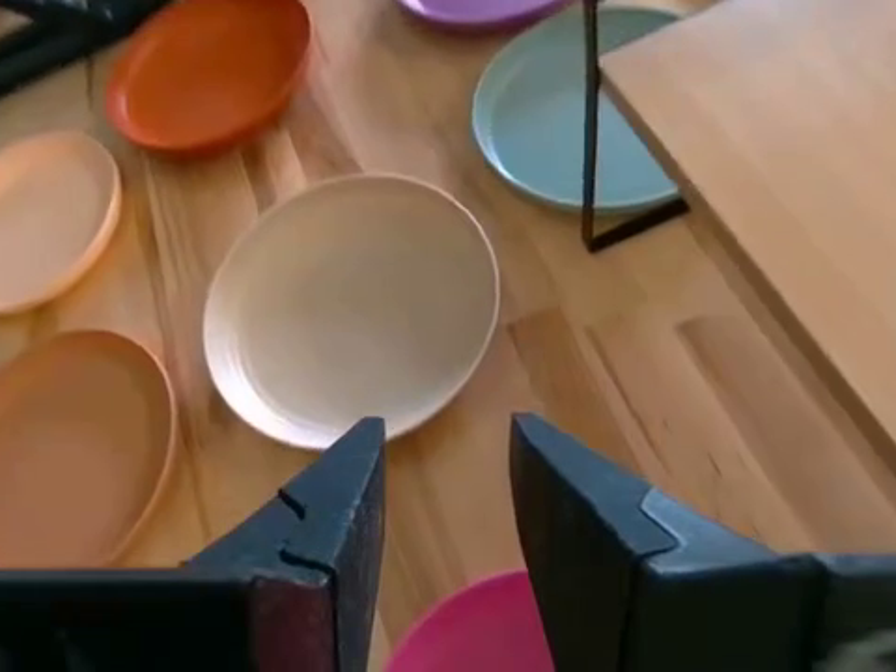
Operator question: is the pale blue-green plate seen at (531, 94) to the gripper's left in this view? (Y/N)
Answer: N
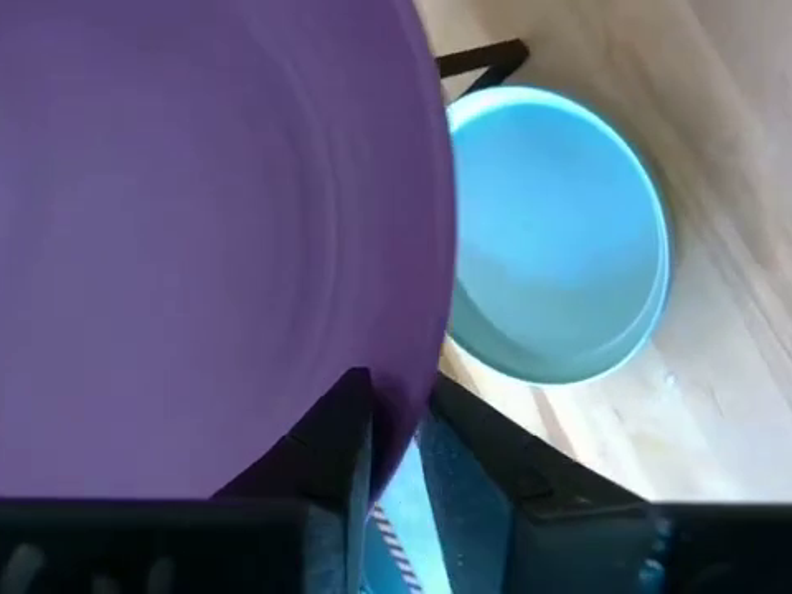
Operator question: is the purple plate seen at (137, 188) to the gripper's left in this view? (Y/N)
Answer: Y
